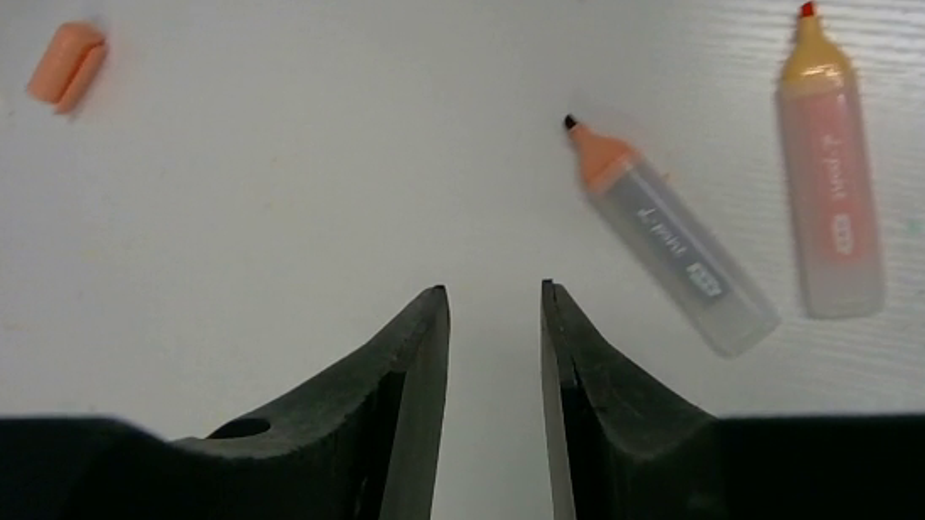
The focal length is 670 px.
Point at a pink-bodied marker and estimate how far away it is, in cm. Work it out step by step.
Position in the image: (826, 188)
Edges: (804, 4), (848, 319)
Apparent span = √((848 − 804)² + (319 − 4)²) = 318 px
Physical span ≈ 10.6 cm
Depth = focal length × physical span / apparent span = 670 × 10.6 / 318 = 22.3 cm
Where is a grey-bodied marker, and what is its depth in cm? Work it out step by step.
Position in the image: (676, 249)
Edges: (566, 117), (756, 343)
Apparent span = √((756 − 566)² + (343 − 117)²) = 295 px
Physical span ≈ 10.5 cm
Depth = focal length × physical span / apparent span = 670 × 10.5 / 295 = 23.8 cm
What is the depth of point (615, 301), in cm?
25.0
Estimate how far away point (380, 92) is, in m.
0.279
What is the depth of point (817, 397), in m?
0.228
